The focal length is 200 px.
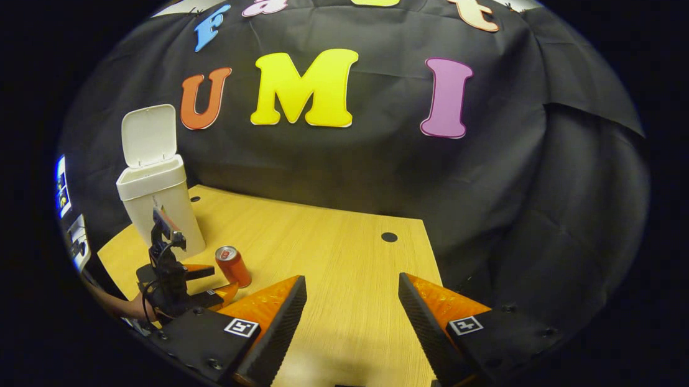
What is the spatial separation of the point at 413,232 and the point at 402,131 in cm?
39.0

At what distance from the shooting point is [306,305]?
1.188 feet

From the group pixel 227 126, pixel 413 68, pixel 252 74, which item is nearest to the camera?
pixel 413 68

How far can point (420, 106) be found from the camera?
520 mm

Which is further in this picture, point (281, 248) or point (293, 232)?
point (293, 232)

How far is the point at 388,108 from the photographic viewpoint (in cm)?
54.1

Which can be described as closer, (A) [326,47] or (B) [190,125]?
(A) [326,47]

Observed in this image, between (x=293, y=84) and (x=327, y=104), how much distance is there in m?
0.14

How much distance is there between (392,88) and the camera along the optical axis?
1.679 feet

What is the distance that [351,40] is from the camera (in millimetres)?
464

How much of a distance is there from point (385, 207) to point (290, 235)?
351 mm

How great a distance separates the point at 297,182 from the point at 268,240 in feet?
0.87

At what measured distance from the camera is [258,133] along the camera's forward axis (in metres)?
0.63

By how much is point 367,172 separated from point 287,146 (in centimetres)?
28.8

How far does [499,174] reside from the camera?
0.56 meters

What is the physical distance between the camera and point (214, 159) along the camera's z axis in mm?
701

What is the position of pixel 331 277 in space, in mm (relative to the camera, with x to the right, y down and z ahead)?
(-33, 235, 450)

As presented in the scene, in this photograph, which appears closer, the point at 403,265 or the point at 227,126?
the point at 403,265

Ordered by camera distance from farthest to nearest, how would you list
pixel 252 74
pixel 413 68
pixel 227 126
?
pixel 227 126 > pixel 252 74 > pixel 413 68

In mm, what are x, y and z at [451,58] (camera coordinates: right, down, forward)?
(342, -500, 431)

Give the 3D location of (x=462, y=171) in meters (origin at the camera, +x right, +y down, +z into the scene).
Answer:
(0.402, -0.086, 0.590)

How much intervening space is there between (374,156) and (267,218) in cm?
44.6

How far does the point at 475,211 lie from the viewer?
0.64 metres
